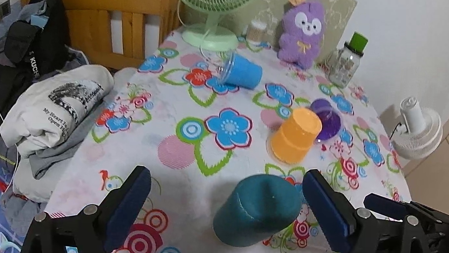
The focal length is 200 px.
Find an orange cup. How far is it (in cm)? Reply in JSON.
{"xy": [296, 134], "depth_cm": 28.1}
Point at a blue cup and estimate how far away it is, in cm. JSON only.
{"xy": [264, 203], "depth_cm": 15.1}
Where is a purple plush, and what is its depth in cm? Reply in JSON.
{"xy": [304, 22], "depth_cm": 53.5}
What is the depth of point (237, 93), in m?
0.43
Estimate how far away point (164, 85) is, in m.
0.39
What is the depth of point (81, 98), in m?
0.42
